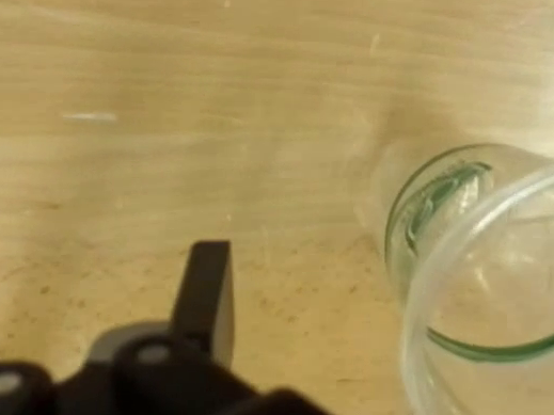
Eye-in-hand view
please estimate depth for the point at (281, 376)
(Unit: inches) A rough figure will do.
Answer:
about 13 inches
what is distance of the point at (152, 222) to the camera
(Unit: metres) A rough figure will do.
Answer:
about 0.30 metres
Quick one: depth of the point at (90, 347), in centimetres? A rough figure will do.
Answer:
about 31 centimetres
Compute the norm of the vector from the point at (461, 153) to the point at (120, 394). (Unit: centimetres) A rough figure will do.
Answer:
about 22 centimetres
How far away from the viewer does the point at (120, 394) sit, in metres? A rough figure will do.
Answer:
about 0.11 metres
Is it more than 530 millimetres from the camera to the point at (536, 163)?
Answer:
no
